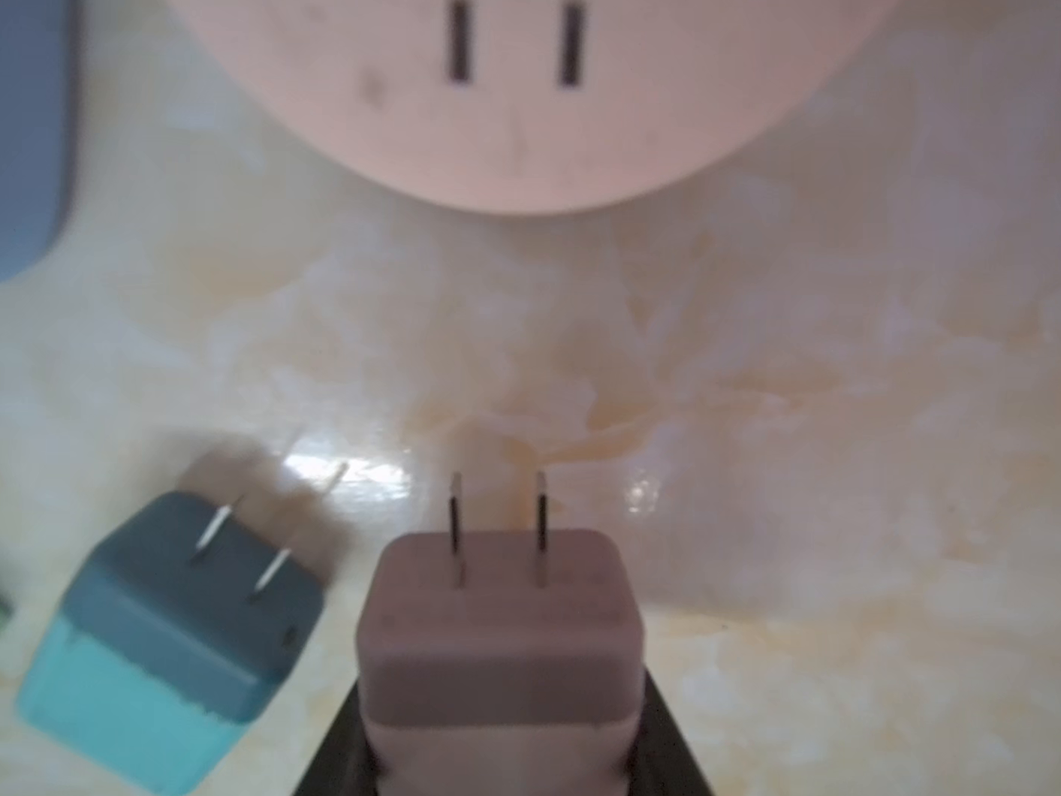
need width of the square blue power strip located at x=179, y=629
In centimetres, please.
3.9 centimetres
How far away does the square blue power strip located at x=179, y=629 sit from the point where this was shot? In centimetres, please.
8.9 centimetres
